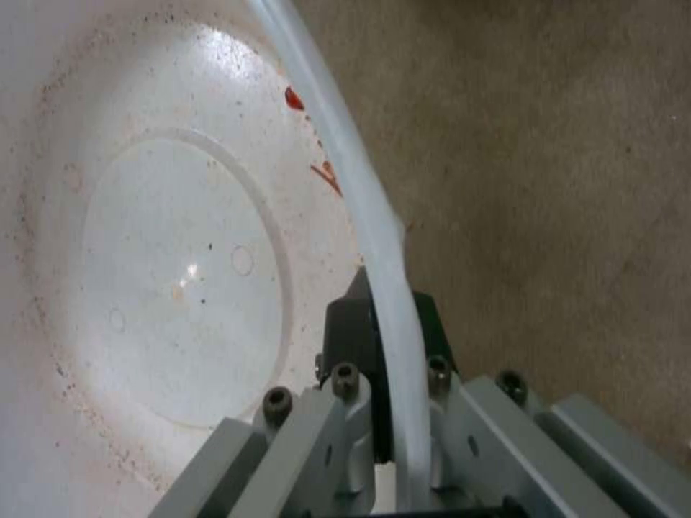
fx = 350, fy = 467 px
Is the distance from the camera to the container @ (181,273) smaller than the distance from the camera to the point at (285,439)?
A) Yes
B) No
B
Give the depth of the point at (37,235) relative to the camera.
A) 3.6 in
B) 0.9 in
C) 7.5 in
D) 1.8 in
C
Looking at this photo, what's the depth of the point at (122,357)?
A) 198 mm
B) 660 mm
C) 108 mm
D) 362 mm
A
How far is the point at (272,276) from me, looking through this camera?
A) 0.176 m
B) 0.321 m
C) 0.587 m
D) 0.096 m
A
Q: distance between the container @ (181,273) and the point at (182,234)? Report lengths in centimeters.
1.6 cm.
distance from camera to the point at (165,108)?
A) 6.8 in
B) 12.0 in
A
